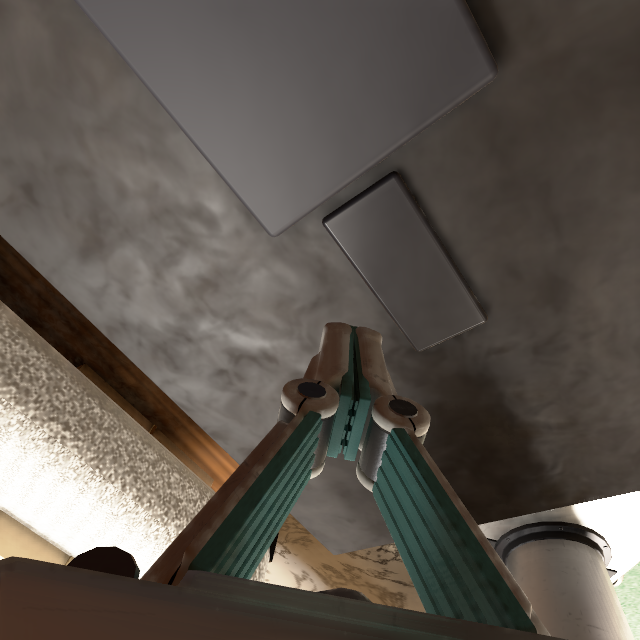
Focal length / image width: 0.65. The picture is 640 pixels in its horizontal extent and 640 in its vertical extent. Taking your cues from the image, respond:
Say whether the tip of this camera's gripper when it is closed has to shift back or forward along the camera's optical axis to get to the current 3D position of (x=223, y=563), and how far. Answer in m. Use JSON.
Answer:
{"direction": "back", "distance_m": 0.099}

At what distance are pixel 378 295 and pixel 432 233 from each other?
0.058 m

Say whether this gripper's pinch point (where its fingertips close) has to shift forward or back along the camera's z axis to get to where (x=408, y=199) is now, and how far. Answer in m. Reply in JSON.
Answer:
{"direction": "forward", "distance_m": 0.097}

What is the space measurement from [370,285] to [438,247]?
5.4 cm

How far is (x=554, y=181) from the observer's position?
257 millimetres

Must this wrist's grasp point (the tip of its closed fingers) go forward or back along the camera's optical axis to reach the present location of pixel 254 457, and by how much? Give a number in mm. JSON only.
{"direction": "back", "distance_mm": 68}

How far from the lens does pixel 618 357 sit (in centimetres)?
31.5

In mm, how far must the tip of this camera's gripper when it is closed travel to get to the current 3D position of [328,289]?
156

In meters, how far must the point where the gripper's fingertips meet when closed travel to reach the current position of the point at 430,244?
0.144

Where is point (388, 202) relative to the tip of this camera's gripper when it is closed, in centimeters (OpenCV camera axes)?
(3.3, -9.4, 10.0)

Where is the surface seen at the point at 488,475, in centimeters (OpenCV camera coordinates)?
(16.1, 14.9, 40.6)

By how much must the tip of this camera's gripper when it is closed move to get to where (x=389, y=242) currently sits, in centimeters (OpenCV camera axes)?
(3.6, -7.1, 11.4)

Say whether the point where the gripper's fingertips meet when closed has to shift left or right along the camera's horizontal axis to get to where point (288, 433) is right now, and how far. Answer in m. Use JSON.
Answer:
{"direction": "left", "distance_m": 0.019}

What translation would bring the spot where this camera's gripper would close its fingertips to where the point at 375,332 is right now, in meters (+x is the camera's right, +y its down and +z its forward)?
(0.012, -0.014, 0.004)

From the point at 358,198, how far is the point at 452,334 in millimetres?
124

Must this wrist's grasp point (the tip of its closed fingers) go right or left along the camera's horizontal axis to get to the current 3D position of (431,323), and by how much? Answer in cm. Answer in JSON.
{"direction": "right", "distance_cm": 7.2}

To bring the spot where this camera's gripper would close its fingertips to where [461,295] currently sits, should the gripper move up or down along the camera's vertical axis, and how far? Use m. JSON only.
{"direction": "up", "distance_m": 0.036}

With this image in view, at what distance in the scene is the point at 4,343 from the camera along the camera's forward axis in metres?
0.693

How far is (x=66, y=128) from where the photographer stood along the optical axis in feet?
0.933

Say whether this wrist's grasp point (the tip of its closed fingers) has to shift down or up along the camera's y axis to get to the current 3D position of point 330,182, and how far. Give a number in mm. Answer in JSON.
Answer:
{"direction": "up", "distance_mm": 102}
